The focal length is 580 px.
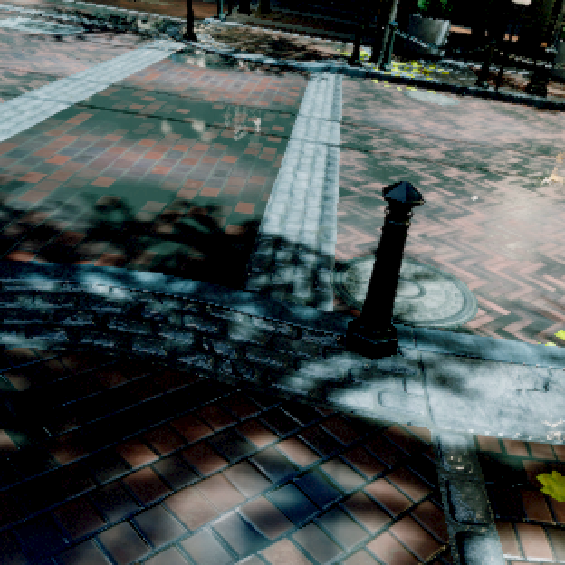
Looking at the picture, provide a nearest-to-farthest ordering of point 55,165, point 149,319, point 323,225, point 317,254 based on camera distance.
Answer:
1. point 149,319
2. point 317,254
3. point 323,225
4. point 55,165

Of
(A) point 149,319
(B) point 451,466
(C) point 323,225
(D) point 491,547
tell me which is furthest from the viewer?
(C) point 323,225

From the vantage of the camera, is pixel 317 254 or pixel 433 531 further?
pixel 317 254

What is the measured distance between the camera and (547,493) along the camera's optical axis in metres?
2.20

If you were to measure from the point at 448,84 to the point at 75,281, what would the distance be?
1031cm

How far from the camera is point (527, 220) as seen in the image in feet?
18.8

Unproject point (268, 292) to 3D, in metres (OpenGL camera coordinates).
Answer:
(-0.07, -0.09, -3.80)

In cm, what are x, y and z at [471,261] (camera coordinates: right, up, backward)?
(154, 15, -463)

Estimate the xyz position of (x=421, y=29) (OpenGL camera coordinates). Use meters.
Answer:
(3.43, 5.98, -14.90)

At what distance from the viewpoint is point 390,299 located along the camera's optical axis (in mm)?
2914

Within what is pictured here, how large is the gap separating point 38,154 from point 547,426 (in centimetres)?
491

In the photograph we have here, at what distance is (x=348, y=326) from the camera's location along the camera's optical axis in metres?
3.12

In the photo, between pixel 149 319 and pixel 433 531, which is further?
pixel 149 319

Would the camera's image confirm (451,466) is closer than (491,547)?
No

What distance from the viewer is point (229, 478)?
2.17 metres

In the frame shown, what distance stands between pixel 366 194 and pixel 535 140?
187 inches

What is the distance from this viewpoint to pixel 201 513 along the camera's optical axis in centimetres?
200

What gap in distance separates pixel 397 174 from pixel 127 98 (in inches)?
145

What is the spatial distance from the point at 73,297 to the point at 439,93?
10165 millimetres

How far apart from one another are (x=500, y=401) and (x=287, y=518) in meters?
1.33

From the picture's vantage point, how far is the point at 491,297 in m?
4.10

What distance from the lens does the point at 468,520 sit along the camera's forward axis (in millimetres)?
2045

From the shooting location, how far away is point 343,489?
2.17m
